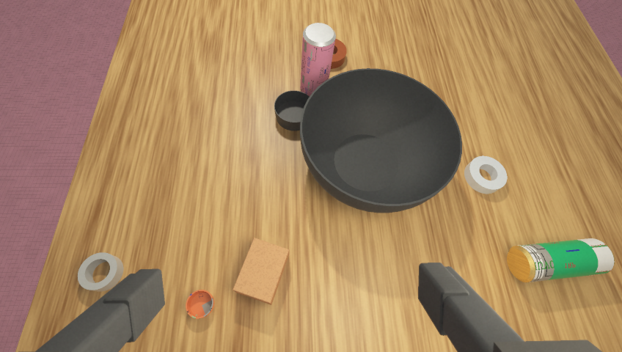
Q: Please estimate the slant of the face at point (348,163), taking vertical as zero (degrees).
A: ~90°
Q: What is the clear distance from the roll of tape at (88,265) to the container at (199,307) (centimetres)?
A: ~10.5cm
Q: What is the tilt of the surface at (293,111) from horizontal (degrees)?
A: ~0°
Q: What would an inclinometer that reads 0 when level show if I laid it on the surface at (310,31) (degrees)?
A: ~1°
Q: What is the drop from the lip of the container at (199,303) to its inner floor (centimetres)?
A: ~1.3cm
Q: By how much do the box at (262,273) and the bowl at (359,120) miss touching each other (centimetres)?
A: ~9.8cm
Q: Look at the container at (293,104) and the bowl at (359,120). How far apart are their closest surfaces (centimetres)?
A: ~2.2cm
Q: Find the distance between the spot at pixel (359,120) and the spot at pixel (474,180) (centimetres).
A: ~22.2cm
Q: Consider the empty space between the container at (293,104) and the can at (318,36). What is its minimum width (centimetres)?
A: ~1.2cm
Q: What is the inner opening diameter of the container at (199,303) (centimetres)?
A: ~3.3cm
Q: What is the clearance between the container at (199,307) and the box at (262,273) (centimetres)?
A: ~3.0cm
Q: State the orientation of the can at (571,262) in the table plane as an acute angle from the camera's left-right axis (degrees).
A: ~6°
